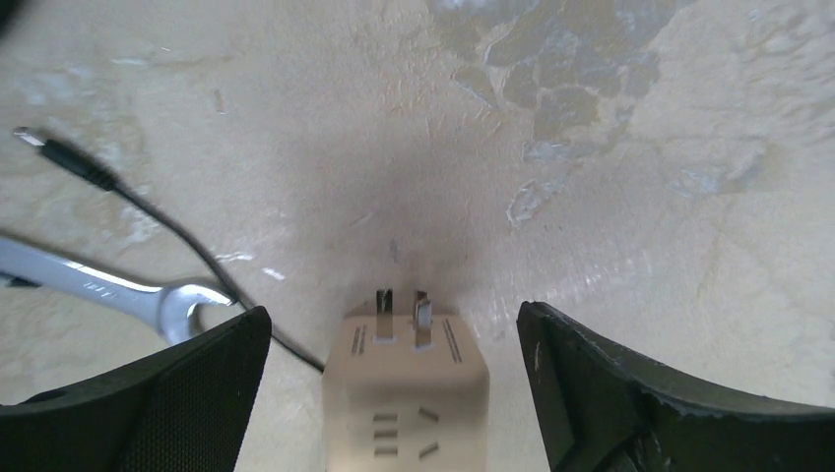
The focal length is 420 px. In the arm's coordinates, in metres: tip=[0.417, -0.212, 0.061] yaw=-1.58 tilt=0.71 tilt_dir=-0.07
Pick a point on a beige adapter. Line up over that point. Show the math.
Beige adapter: at (407, 378)
Where the gripper would land: (400, 282)
Gap right in the picture ≈ 0.001 m
Gap up in the picture ≈ -0.019 m
Picture right, in the arm's axes = (cos(yaw), sin(yaw)) = (cos(-1.58), sin(-1.58)) = (-0.009, -1.000)
Picture up, in the arm's axes = (-sin(yaw), cos(yaw)) = (1.000, -0.009)
Move = gap right × picture right + gap up × picture up = 0.001 × (-0.009, -1.000) + (-0.019) × (1.000, -0.009) = (-0.019, -0.001) m
Target = tip + move = (0.417, -0.212) + (-0.019, -0.001) = (0.398, -0.213) m
Distance to move = √((-0.019)² + (-0.001)²) = 0.019 m
Lined up before the move (within 0.02 m)? 0.019 < 0.02, so yes
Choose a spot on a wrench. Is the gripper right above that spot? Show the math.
Wrench: at (160, 305)
Where the gripper would land: (400, 282)
Gap right in the picture ≈ -0.101 m
Gap up in the picture ≈ -0.009 m
Picture right, in the arm's axes = (cos(yaw), sin(yaw)) = (cos(-1.58), sin(-1.58)) = (-0.009, -1.000)
Picture up, in the arm's axes = (-sin(yaw), cos(yaw)) = (1.000, -0.009)
Move = gap right × picture right + gap up × picture up = -0.101 × (-0.009, -1.000) + (-0.009) × (1.000, -0.009) = (-0.008, 0.101) m
Target = tip + move = (0.417, -0.212) + (-0.008, 0.101) = (0.409, -0.111) m
Distance to move = √((-0.008)² + 0.101²) = 0.101 m
Lined up (within 0.02 m)? 0.101 ≥ 0.02, so no
